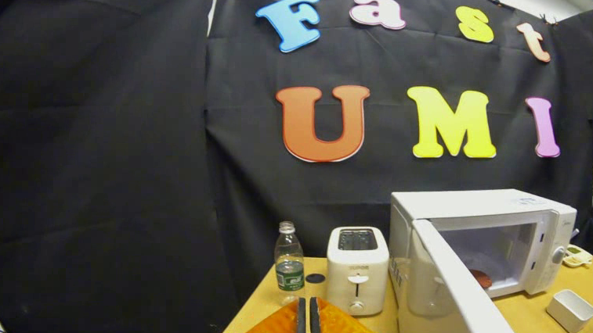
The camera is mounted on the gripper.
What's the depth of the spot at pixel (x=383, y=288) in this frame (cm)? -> Depth: 38.8 cm.
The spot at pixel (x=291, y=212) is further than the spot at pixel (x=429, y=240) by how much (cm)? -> By about 50.6 cm.
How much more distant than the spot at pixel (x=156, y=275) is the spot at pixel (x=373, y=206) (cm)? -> About 17.0 cm further away.
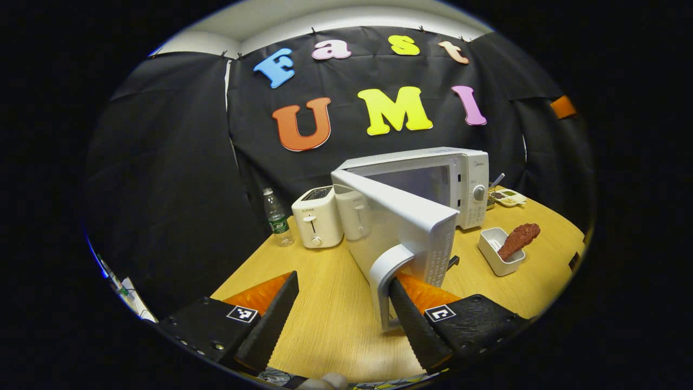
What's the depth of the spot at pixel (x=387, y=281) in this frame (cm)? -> Depth: 11.7 cm.
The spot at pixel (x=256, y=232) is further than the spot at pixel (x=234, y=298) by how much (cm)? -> By about 75.6 cm.
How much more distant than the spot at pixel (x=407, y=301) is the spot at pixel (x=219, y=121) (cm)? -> About 55.4 cm further away.
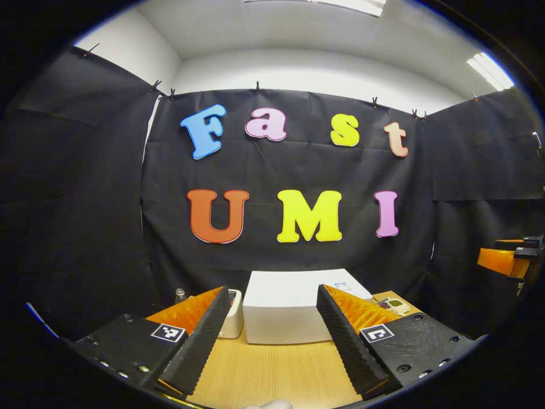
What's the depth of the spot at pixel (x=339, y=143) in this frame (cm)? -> Depth: 91.4 cm.
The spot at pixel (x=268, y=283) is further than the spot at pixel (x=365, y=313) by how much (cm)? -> By about 49.4 cm.
